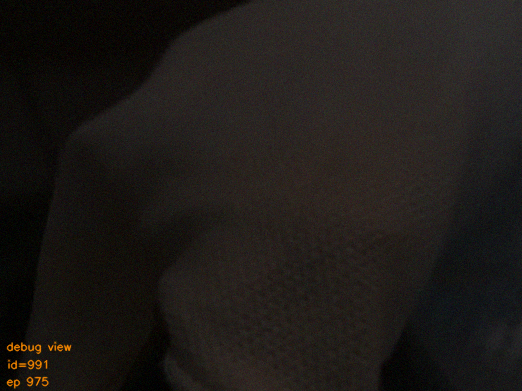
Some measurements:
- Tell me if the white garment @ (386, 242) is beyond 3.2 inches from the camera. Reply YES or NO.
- NO
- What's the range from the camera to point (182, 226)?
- 2.7 inches
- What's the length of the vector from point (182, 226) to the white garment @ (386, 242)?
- 0.8 inches
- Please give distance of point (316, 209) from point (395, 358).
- 0.6 inches
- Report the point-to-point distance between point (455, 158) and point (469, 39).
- 0.8 inches
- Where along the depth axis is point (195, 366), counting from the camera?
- 2.3 inches
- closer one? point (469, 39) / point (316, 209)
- point (316, 209)
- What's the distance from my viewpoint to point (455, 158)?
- 2.8 inches
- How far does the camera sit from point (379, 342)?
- 2.4 inches
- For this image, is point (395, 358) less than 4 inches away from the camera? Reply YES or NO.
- YES
